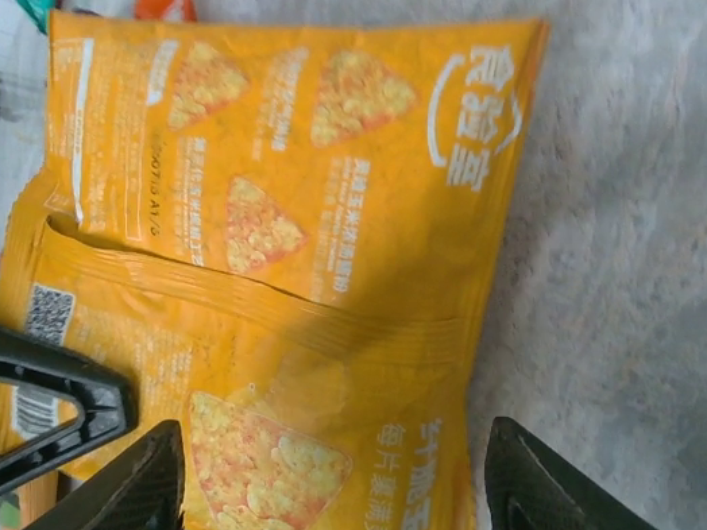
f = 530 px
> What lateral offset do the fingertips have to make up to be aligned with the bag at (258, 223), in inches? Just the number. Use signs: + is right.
-0.7
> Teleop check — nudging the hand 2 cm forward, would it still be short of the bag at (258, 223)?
Yes
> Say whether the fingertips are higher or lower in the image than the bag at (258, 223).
Lower
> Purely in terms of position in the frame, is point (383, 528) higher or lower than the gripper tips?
Lower
